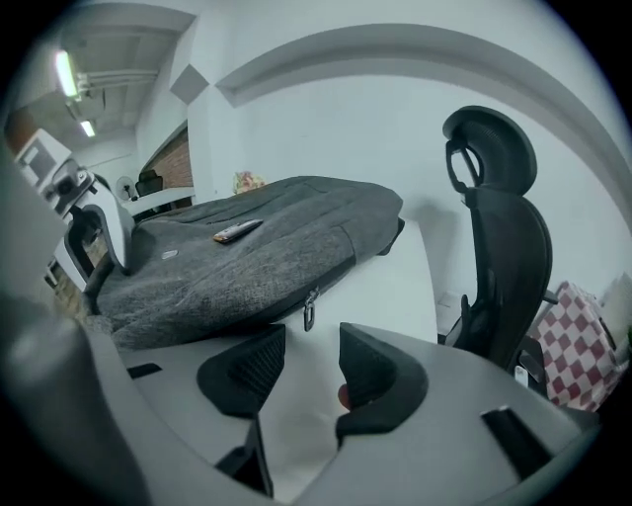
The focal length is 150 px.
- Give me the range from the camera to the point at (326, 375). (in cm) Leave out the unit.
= 9.4
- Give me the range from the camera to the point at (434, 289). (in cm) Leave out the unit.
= 64.9
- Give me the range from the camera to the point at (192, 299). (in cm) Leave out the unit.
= 8.1
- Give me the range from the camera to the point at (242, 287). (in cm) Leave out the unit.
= 8.8
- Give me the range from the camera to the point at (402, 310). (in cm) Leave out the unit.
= 14.7
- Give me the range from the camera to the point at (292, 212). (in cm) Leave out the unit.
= 16.3
